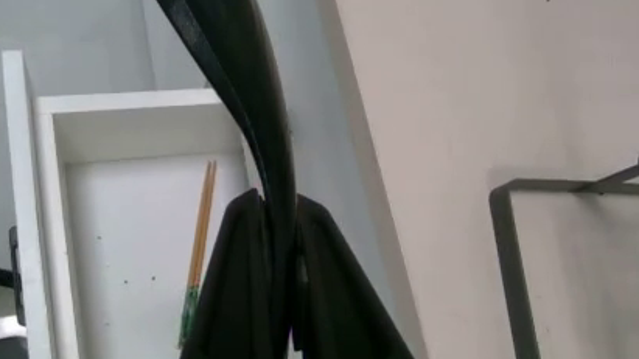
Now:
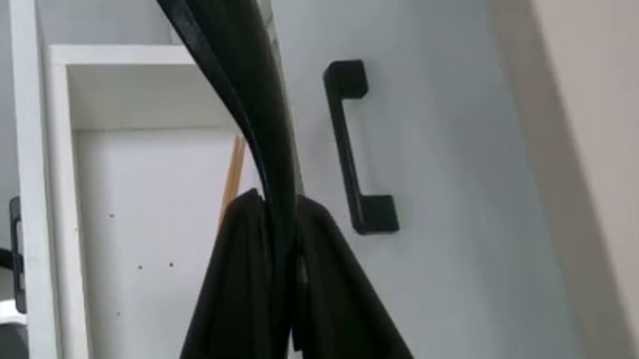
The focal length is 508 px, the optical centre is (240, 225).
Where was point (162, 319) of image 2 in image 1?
[146, 327]
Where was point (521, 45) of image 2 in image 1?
[361, 119]
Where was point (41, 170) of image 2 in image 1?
[33, 206]
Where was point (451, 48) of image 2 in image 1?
[335, 109]
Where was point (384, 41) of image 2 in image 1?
[298, 97]
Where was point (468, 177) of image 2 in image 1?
[351, 207]
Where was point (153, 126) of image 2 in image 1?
[133, 157]
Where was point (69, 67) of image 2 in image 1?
[55, 115]
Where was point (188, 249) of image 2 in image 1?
[168, 264]
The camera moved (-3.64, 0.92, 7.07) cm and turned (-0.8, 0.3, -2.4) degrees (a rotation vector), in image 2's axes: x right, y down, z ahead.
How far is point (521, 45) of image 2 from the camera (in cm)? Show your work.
Same point in image 1: (361, 119)
Lens distortion: small
Corrected for the turn = (361, 119) rotated by (0.8, -0.3, 2.4) degrees = (363, 117)
Shift in x = 363 - 521 = -158 px
Pixels from centre = 363 - 240 = 123 px
Depth = (focal length · move right - pixels from centre · move ahead) / shift = (508 · (-3.64) - 123 · 7.07) / (-158) = (-1849.12 - 869.61) / (-158) = -2718.73 / (-158) = 17.2 cm
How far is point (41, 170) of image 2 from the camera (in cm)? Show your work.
Same point in image 1: (33, 206)
Lens distortion: small
Corrected for the turn = (33, 206) rotated by (0.8, -0.3, 2.4) degrees = (31, 190)
Shift in y = 190 - 170 = 20 px
Pixels from centre = 190 - 225 = -35 px
Depth = (focal length · move down - pixels from centre · move ahead) / shift = (508 · 0.92 - (-35) · 7.07) / 20 = (467.36 - (-247.45)) / 20 = 714.81 / 20 = 35.7 cm
